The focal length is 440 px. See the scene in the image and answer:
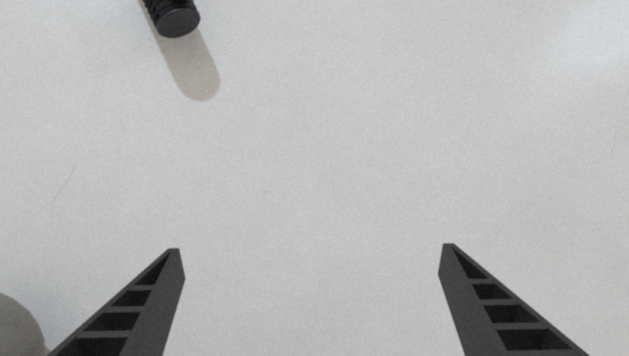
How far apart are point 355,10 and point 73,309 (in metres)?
0.18

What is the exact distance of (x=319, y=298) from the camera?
0.607ft

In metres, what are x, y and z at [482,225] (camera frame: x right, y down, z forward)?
(0.080, 0.023, 0.209)

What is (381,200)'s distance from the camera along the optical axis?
20.1 centimetres

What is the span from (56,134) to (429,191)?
165 millimetres

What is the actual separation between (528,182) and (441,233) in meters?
0.06

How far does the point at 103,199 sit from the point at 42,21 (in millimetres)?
84

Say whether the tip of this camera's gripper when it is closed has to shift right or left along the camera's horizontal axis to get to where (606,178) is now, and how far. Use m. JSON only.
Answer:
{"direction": "right", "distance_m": 0.155}

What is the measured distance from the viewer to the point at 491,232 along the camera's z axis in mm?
209

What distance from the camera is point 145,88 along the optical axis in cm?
19.1

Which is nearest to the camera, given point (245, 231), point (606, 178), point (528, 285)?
point (245, 231)

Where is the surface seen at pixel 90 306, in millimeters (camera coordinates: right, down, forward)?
(-86, 49, 167)

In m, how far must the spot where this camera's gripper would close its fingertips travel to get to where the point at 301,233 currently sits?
0.06

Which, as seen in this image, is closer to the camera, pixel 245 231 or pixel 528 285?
pixel 245 231

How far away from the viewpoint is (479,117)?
22.3 cm

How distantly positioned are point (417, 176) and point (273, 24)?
10.1 centimetres

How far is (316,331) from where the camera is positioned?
0.18 metres

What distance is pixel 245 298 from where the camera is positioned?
179mm

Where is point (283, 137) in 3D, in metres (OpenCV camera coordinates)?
(-0.014, -0.018, 0.199)

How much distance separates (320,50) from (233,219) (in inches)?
3.64

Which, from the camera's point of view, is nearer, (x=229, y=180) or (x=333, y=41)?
(x=229, y=180)

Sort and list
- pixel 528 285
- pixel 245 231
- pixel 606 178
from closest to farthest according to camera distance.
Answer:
pixel 245 231 → pixel 528 285 → pixel 606 178

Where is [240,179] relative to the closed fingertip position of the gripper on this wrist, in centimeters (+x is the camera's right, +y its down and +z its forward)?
(-3.1, -2.5, 5.6)

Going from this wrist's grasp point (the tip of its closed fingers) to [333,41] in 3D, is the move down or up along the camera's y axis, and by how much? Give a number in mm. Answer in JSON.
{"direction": "up", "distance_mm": 94}

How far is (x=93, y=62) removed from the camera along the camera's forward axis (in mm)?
189

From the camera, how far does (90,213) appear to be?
17.5 centimetres

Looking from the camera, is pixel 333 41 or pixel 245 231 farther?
pixel 333 41
